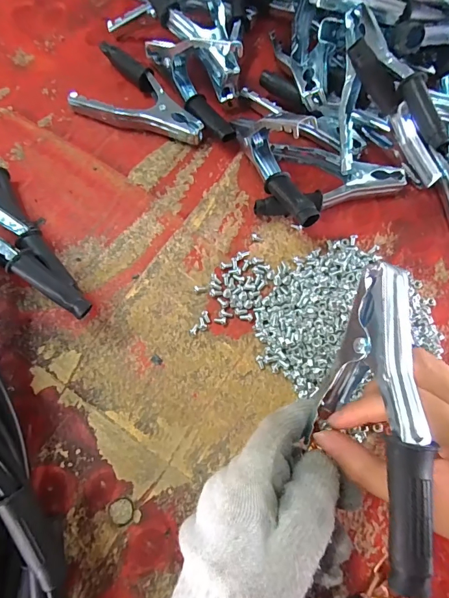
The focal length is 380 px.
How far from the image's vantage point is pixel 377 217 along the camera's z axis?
369 mm

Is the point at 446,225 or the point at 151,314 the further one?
the point at 446,225

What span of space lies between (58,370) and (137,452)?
95 mm

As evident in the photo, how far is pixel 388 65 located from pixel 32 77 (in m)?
0.360

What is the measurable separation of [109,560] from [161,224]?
0.275 m

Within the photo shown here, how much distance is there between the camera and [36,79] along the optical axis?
40.6cm

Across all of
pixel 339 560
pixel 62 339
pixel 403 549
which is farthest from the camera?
pixel 62 339

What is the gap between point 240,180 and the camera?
375mm

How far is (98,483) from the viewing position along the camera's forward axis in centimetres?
28.8

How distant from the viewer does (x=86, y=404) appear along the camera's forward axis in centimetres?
30.6

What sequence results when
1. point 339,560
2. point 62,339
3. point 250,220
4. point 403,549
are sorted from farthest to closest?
point 250,220 → point 62,339 → point 339,560 → point 403,549

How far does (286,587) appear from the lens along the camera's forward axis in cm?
17.5

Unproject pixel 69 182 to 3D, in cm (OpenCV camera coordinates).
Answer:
(-15.2, -11.4, 36.9)

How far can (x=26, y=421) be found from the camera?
0.301m

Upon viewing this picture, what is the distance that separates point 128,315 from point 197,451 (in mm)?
127

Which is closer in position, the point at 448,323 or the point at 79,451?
the point at 79,451

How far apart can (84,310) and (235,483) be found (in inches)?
6.29

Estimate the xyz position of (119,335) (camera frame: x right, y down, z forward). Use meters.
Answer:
(-0.091, 0.031, 0.323)

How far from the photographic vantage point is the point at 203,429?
0.993 feet

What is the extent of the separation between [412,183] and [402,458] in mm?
310

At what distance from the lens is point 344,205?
36.9cm

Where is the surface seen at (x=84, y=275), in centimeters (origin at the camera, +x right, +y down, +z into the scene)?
(-12.6, -2.1, 33.9)

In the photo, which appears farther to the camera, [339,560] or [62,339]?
[62,339]
